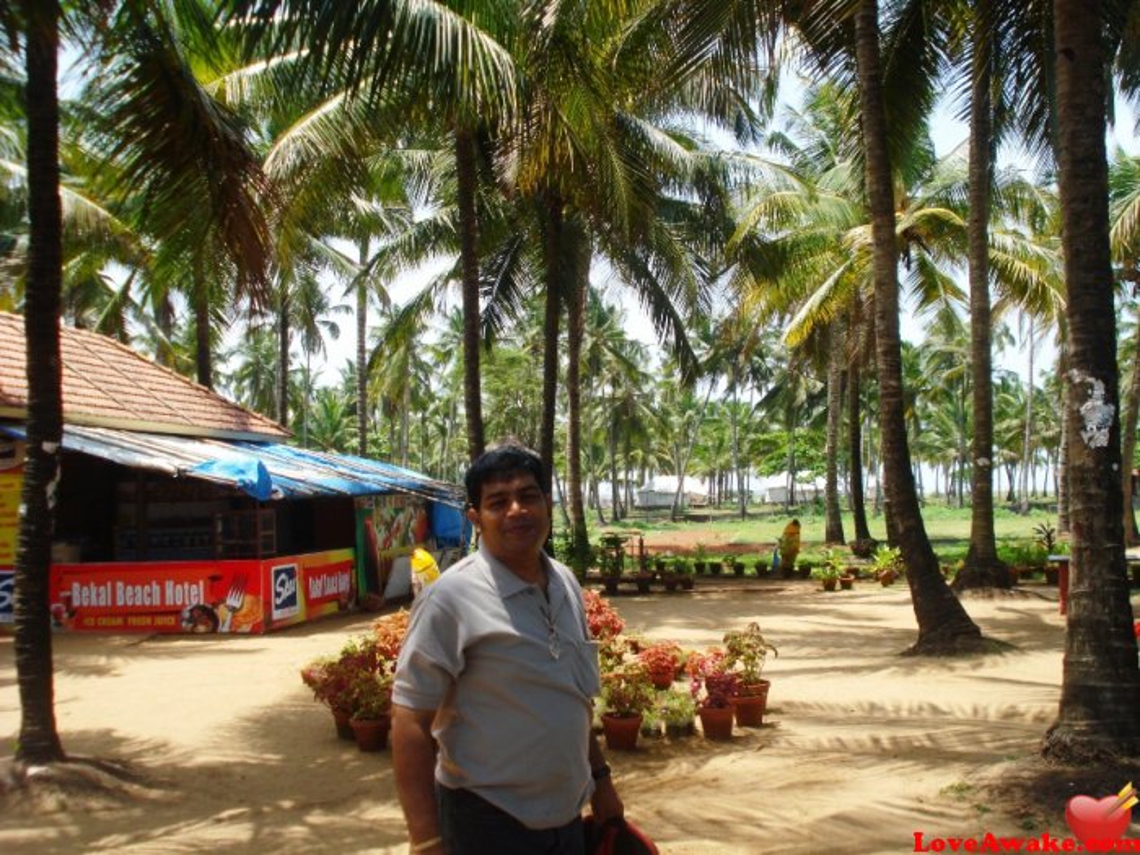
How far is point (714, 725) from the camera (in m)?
6.602
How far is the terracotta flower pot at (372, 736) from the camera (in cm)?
643.8
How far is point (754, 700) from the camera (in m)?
6.887
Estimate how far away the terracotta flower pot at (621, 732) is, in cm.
635.4
